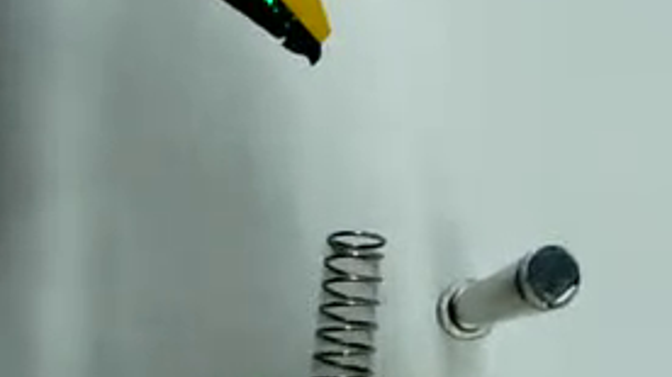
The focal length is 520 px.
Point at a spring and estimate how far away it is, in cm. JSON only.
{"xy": [351, 285], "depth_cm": 13.5}
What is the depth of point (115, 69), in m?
0.161
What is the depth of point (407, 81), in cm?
16.0
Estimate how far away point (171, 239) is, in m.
0.139
